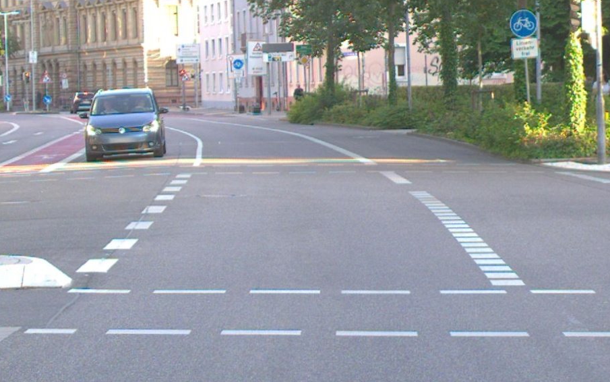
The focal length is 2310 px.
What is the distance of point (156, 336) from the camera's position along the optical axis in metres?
14.1

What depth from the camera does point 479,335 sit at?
14256mm

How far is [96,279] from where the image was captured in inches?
733

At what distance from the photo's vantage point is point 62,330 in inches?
568

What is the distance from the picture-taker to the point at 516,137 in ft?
173

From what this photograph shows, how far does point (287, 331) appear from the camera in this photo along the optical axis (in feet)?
47.6

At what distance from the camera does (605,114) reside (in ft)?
151

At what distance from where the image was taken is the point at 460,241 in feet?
74.7
